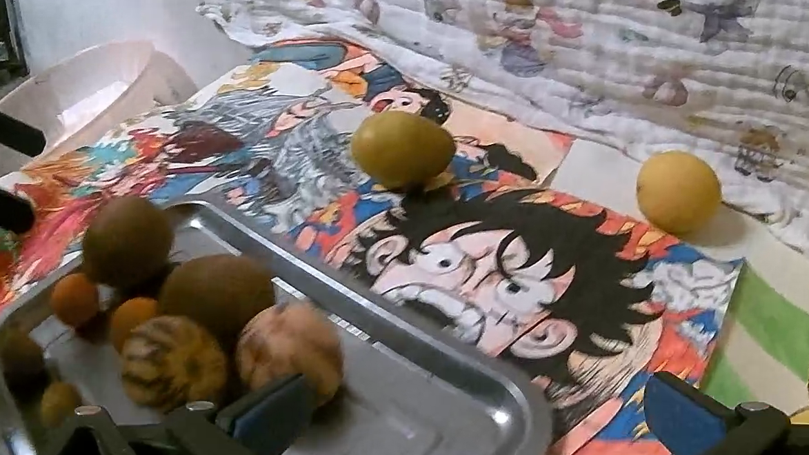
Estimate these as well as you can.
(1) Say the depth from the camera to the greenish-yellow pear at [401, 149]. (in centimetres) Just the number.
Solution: 33.9
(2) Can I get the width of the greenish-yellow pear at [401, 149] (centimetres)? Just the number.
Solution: 6.4
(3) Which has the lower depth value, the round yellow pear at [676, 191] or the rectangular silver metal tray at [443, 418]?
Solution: rectangular silver metal tray
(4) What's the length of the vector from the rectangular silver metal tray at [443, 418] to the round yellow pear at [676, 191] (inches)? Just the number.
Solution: 8.2
